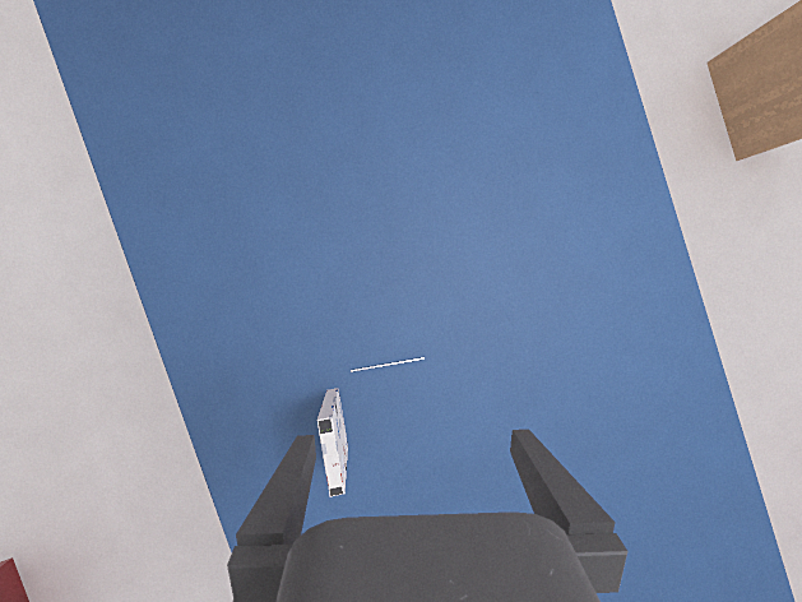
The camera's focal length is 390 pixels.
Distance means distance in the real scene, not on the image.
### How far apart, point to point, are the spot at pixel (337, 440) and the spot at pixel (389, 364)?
11.1 cm

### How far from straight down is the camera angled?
6 deg

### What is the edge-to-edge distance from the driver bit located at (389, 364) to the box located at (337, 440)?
2.1 cm

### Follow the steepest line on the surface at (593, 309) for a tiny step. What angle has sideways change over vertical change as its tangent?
90 deg

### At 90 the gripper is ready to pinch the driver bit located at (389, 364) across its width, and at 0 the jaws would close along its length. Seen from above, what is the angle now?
8 deg

